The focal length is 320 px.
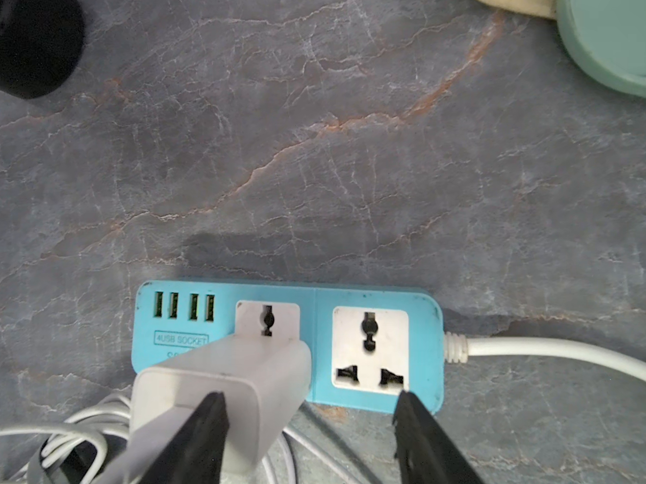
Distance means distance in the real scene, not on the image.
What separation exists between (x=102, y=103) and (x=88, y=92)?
0.017m

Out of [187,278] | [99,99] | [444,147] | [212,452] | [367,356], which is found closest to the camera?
[212,452]

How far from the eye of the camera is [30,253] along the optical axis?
9.09 inches

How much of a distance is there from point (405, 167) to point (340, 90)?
59mm

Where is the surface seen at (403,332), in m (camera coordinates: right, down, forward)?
(0.035, 0.037, 0.145)

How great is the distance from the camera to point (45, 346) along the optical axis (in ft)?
0.725

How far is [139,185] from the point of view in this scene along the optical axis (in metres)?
0.215

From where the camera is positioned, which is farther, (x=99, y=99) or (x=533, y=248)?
(x=99, y=99)

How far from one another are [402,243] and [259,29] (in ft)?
0.518

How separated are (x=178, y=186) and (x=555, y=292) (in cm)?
21.8

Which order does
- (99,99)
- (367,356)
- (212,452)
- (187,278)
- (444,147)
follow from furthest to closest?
(99,99) → (187,278) → (444,147) → (367,356) → (212,452)

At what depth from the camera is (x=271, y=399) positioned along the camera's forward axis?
0.104 meters

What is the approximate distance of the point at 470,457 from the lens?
16.3 cm

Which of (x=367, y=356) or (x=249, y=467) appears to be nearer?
(x=249, y=467)

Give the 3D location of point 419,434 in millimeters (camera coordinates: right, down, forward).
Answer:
(23, 42, 79)

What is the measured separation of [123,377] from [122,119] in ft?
0.546

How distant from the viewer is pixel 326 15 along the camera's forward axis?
0.196 metres

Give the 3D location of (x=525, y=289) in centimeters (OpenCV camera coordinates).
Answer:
(9.7, 2.1, 16.3)

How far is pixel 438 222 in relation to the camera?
0.173 meters

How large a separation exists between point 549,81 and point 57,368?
342mm

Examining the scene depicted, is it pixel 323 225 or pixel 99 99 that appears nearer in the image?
pixel 323 225

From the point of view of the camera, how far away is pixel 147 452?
0.085 m

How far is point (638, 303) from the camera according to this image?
15.4 cm
